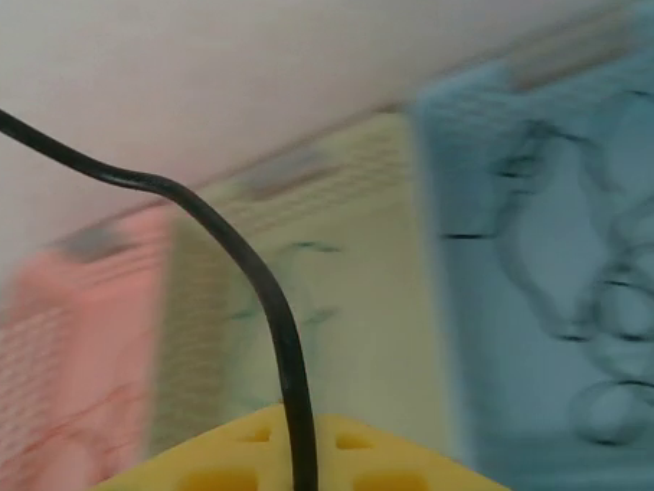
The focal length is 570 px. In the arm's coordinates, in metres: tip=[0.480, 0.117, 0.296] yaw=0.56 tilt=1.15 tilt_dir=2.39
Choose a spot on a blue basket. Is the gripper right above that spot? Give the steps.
Blue basket: pixel (594, 196)
Going straight down, the gripper lands: below the image
Gap right in the image ≈ 0.065 m
Gap up in the image ≈ 0.207 m
Image right, in the arm's axes = (cos(yaw), sin(yaw)) = (cos(0.56), sin(0.56)) = (0.847, 0.531)
Image up, in the arm's axes = (-sin(yaw), cos(yaw)) = (-0.531, 0.847)
Move = gap right × image right + gap up × image up = 0.065 × (0.847, 0.531) + 0.207 × (-0.531, 0.847) = (-0.055, 0.210) m
Target = tip + move = (0.480, 0.117) + (-0.055, 0.210) = (0.425, 0.327) m
Length of the move = √((-0.055)² + 0.210²) = 0.217 m
Lined up (within 0.02 m)? 0.217 ≥ 0.02, so no
